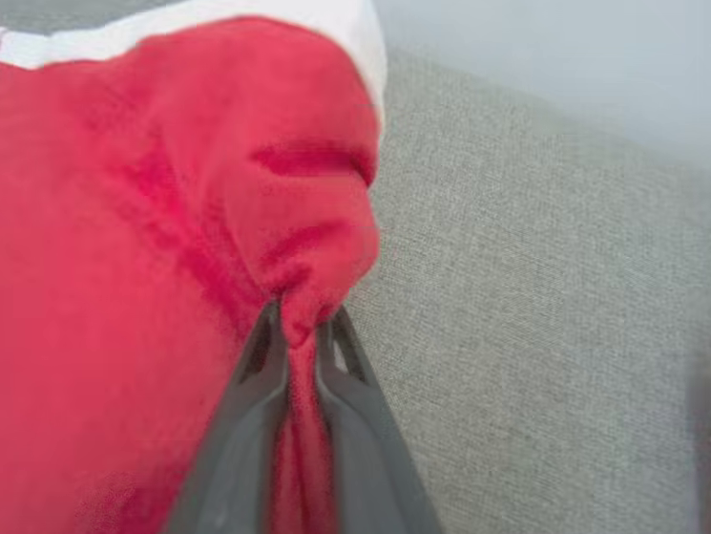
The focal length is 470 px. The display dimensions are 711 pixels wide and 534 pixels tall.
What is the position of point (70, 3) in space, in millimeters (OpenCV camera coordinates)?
(-139, -129, 223)

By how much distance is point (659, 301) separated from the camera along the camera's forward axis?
0.687 ft

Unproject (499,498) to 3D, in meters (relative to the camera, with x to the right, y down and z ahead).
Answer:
(0.049, 0.079, 0.157)

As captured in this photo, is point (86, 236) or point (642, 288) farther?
point (642, 288)

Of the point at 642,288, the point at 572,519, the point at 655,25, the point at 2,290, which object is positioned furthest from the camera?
the point at 655,25

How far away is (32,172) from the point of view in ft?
0.48

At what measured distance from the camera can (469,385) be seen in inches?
6.77

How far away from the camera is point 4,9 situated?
8.31 inches

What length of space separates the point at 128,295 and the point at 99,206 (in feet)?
0.11

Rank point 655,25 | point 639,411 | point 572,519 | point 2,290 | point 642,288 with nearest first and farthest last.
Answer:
1. point 2,290
2. point 572,519
3. point 639,411
4. point 642,288
5. point 655,25

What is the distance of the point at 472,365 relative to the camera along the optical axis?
6.92 inches

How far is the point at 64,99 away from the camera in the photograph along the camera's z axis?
0.521 feet

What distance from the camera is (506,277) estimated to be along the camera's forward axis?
7.76 inches

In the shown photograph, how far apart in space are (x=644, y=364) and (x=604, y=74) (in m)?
0.30

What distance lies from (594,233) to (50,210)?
0.719 ft

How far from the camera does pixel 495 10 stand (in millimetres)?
386

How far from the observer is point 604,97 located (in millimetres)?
417

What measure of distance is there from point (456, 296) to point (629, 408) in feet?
0.26

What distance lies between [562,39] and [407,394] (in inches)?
13.64

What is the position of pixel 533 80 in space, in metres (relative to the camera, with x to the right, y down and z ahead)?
(0.150, -0.159, 0.422)

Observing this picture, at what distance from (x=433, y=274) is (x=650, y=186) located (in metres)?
0.14

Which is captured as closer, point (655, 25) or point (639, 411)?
point (639, 411)

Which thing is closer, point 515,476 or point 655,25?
point 515,476
